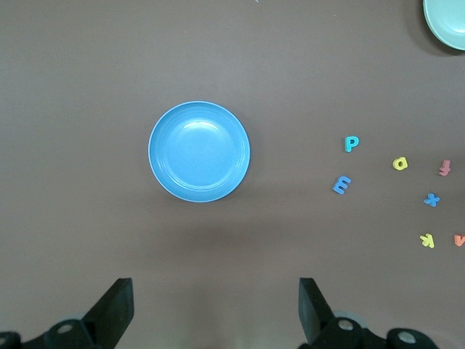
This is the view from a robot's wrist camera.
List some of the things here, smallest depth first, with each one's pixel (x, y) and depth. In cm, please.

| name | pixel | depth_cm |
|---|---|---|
| blue plate | [198, 151] | 56.8 |
| blue letter | [351, 142] | 57.7 |
| blue letter | [342, 182] | 59.0 |
| yellow letter | [399, 163] | 59.0 |
| pink letter | [444, 171] | 59.1 |

